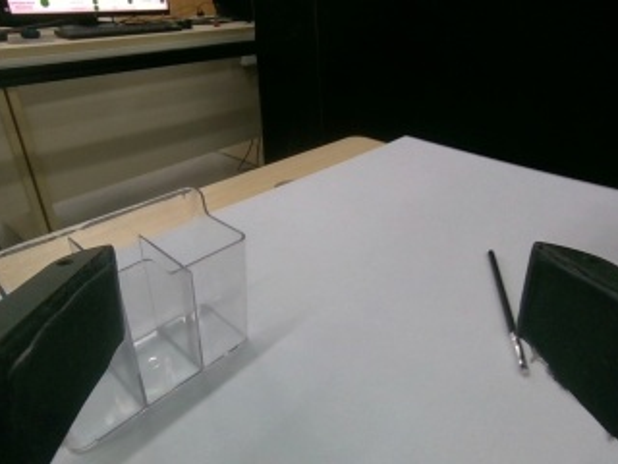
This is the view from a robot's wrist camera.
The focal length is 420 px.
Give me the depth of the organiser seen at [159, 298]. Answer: 218 mm.
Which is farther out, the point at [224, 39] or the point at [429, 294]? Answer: The point at [224, 39].
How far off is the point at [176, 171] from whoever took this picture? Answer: 1888 mm.
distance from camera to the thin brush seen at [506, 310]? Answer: 334 mm.
